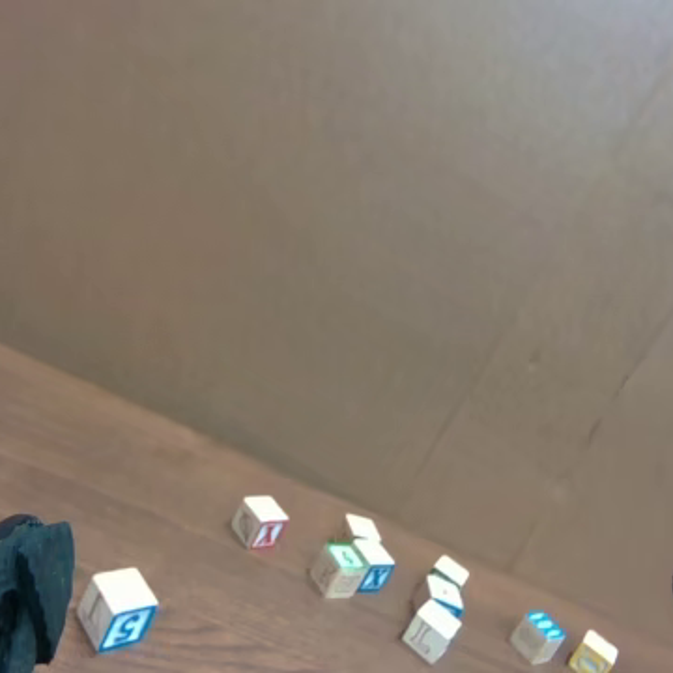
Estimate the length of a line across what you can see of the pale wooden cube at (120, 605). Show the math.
True size ~ 4.1 cm
Edges: (82, 625), (150, 591)
Apparent size = sqrt((150 - 82)**2 + (625 - 591)**2) = 76 px
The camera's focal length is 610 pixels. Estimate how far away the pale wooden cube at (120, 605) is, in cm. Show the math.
Distance from the camera = focal length * true size / apparent size = 610 * 4.1 / 76 = 32.9 cm
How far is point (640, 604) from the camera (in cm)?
70.2
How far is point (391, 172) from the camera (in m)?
0.59
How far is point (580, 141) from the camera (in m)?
0.58
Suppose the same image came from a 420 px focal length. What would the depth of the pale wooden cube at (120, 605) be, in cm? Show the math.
Distance from the camera = focal length * true size / apparent size = 420 * 4.1 / 76 = 22.7 cm
